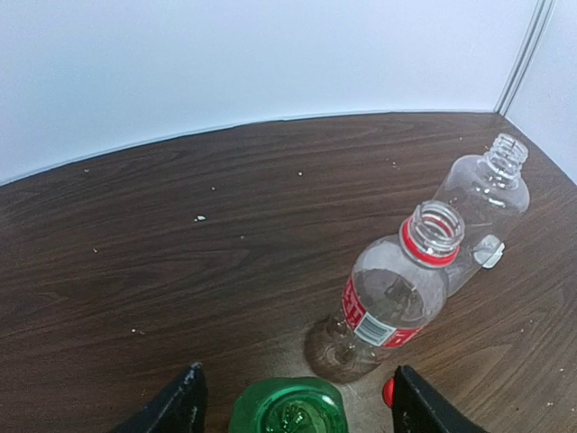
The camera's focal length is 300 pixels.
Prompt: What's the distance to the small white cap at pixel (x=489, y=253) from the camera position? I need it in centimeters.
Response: 22 centimeters

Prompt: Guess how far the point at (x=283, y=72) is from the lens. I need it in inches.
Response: 17 inches

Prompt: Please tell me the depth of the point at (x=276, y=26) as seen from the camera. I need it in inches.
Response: 15 inches

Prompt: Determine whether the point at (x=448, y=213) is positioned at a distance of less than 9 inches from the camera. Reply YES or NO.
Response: YES

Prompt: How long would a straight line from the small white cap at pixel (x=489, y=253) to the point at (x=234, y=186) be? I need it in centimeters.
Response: 28 centimeters

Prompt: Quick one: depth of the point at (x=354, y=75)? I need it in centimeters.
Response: 48 centimeters

